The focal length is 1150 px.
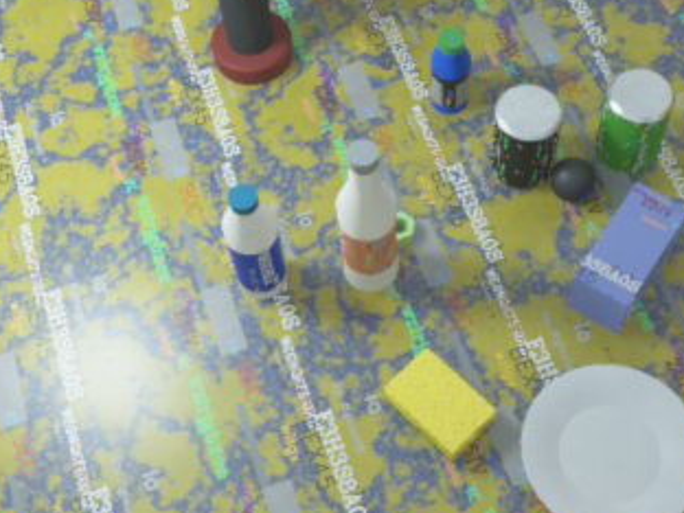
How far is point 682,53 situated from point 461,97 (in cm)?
29.2

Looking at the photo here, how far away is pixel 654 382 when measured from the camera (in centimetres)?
118.2

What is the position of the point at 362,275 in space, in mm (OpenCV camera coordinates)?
(23, 20, 1240)

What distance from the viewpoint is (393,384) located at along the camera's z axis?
1185mm

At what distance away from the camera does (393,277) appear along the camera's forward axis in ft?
4.172

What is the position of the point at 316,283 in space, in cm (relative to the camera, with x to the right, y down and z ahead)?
(-2.8, 3.0, 128.1)

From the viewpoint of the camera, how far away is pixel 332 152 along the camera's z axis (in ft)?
4.474

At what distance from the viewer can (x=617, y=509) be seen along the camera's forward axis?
1.134 m

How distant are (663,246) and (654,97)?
16.9cm

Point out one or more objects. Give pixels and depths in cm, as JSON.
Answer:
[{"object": "bottle", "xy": [253, 244], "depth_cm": 117.0}, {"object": "can", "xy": [634, 119], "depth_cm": 123.4}]

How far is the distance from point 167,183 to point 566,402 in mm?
524

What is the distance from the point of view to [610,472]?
1155 millimetres

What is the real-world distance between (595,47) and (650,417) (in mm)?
490

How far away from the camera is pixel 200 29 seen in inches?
57.63

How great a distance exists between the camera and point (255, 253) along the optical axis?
1.185 metres
